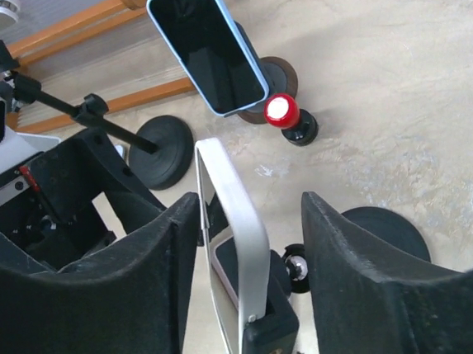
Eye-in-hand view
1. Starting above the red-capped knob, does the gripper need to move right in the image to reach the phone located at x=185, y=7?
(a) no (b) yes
a
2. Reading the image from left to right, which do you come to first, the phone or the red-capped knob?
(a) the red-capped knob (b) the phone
b
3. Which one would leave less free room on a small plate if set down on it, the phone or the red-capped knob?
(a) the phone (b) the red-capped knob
a
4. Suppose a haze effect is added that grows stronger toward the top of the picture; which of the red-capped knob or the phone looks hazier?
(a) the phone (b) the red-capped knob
a
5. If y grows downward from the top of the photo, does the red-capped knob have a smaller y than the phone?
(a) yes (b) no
b
